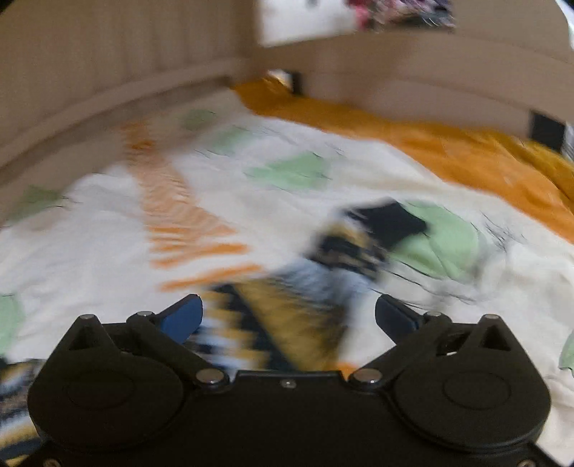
[request] Please tell me the depth of the orange sheet at x=448, y=143 as seen from the camera.
(a) 62.2 cm
(b) 37.1 cm
[reply] (b)
[request] Under 9 cm from the camera, the spot at pixel x=345, y=272?
(a) No
(b) Yes
[reply] (a)
[request] between the spot at pixel x=271, y=233 and the spot at pixel x=340, y=190 which is further from camera
(a) the spot at pixel x=271, y=233
(b) the spot at pixel x=340, y=190
[reply] (b)
[request] Tell me if the spot at pixel x=467, y=51 is farther away than the spot at pixel x=255, y=89.
(a) No
(b) Yes
[reply] (a)
[request] Could you estimate how far the spot at pixel x=489, y=153 is from the camera?
(a) 32.0 cm
(b) 66.6 cm
[reply] (a)
[request] Say the depth of the spot at pixel x=262, y=245.
(a) 28.3 cm
(b) 15.0 cm
[reply] (a)
[request] Measure the spot at pixel x=345, y=272 to the orange sheet at x=448, y=143, straight line.
(a) 22.0 cm
(b) 31.6 cm
[reply] (b)
[request] How far apart are the spot at pixel x=489, y=153 and the spot at pixel x=340, y=190 in real space, point to point?
(a) 39.9 cm
(b) 25.9 cm
(c) 61.5 cm
(d) 16.8 cm
[reply] (b)
